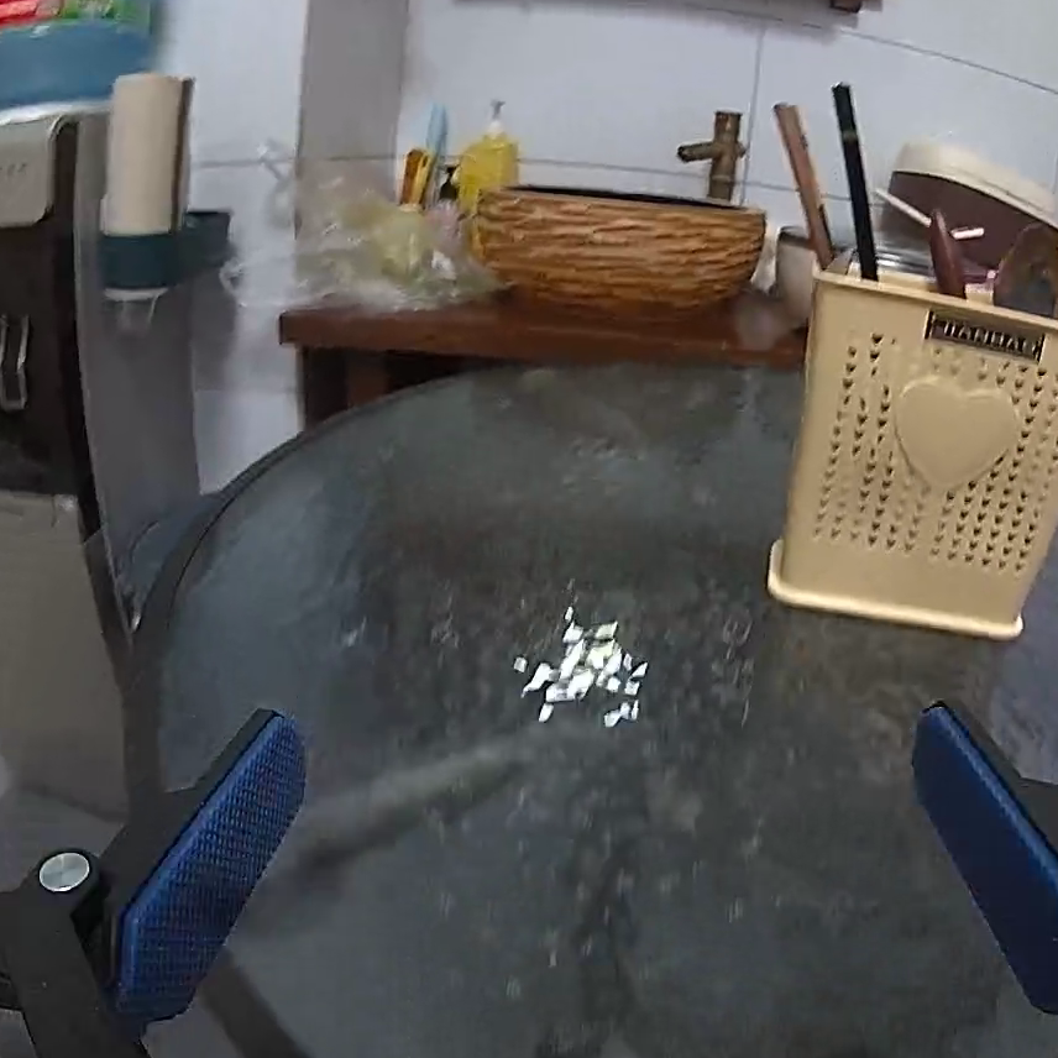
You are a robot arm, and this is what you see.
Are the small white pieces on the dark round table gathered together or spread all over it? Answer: They are gathered in a loose cluster near the middle of the table.
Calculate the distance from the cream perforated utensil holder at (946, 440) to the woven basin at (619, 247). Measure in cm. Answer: 59.6 cm
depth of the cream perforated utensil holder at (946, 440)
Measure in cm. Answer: 30.6 cm
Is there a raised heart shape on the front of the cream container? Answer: Yes, there is.
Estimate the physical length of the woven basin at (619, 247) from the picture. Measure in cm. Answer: 37.1 cm
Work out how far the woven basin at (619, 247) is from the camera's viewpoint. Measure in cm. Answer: 82.8 cm
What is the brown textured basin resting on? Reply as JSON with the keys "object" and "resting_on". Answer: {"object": "brown textured basin", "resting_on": "brown wooden counter"}
